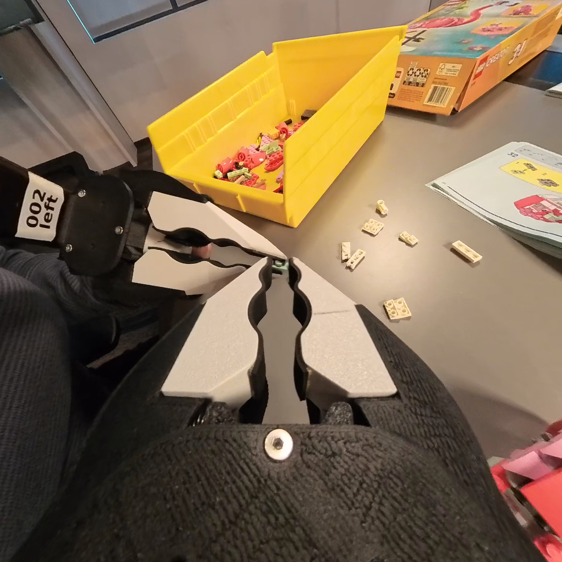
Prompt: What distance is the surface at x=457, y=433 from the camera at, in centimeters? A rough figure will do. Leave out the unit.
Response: 6

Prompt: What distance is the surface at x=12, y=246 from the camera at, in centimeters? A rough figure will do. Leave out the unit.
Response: 41

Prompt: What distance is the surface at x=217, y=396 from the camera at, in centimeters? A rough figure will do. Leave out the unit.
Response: 6

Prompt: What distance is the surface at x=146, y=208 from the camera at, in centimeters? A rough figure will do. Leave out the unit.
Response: 16

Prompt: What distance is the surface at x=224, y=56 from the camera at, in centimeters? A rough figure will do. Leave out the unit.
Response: 216

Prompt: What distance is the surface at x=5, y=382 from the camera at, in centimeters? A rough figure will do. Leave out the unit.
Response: 14

